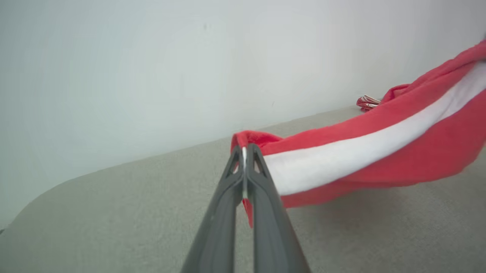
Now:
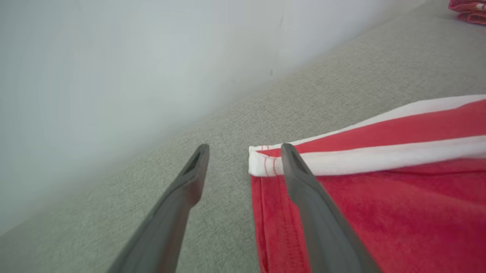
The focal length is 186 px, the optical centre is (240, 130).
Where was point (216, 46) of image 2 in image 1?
[242, 105]
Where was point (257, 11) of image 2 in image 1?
[265, 92]
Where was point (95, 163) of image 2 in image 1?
[166, 152]
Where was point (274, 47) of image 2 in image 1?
[273, 110]
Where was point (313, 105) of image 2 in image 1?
[277, 131]
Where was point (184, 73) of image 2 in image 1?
[223, 115]
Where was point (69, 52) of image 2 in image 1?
[181, 96]
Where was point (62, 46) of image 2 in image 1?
[179, 93]
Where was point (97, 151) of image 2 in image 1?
[170, 144]
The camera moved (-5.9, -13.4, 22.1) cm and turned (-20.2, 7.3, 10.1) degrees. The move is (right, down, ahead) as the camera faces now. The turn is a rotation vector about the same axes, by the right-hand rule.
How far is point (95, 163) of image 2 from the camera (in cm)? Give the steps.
In image 1: (166, 152)
Lens distortion: small
Corrected for the turn = (166, 152) rotated by (20.2, -7.3, -10.1) degrees = (136, 101)
Parallax in y = 101 - 163 = -62 px
Pixels from centre = 101 - 130 = -29 px
Depth = (focal length × move down - pixels from centre × move ahead) / parallax = (186 × (-13.4) - (-29) × 22.1) / (-62) = (-2492.4 - (-640.9)) / (-62) = -1851.5 / (-62) = 29.9 cm
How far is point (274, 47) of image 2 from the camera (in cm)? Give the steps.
In image 1: (273, 110)
Lens distortion: small
Corrected for the turn = (273, 110) rotated by (20.2, -7.3, -10.1) degrees = (241, 35)
Parallax in x = 241 - 274 = -33 px
Pixels from centre = 241 - 240 = 1 px
Depth = (focal length × move right - pixels from centre × move ahead) / parallax = (186 × (-5.9) - 1 × 22.1) / (-33) = (-1097.4 - 22.1) / (-33) = -1119.5 / (-33) = 33.9 cm
